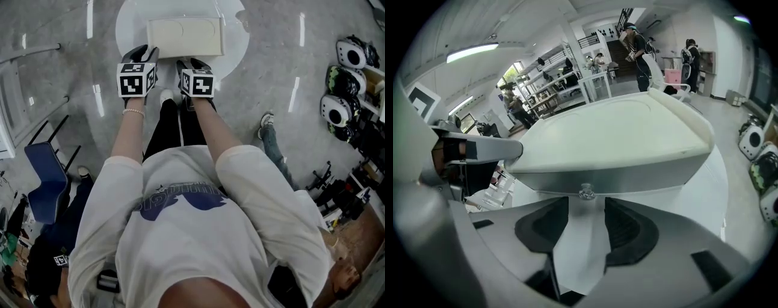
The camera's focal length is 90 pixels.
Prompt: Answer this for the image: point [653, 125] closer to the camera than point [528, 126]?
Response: yes

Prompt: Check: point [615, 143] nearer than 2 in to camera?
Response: no

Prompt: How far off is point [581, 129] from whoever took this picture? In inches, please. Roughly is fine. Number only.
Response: 4

